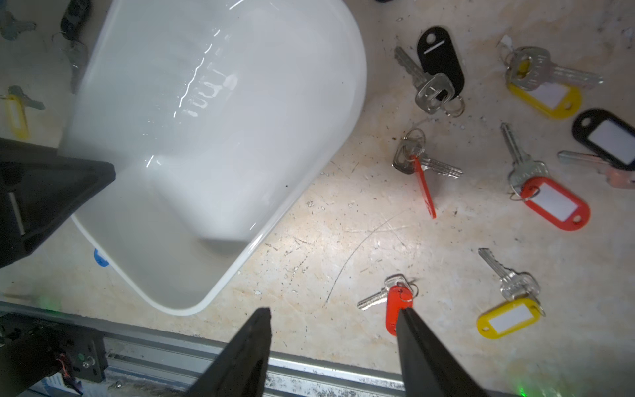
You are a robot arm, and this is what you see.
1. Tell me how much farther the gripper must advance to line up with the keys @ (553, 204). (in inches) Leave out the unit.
3.1
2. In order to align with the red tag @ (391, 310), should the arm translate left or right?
right
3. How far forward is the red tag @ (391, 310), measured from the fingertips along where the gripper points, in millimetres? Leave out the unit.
74
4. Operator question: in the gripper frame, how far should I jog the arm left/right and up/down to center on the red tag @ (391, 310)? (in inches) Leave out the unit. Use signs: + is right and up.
(+2.2, -3.5)
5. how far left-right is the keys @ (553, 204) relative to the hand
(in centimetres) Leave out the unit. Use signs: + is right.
+16.1
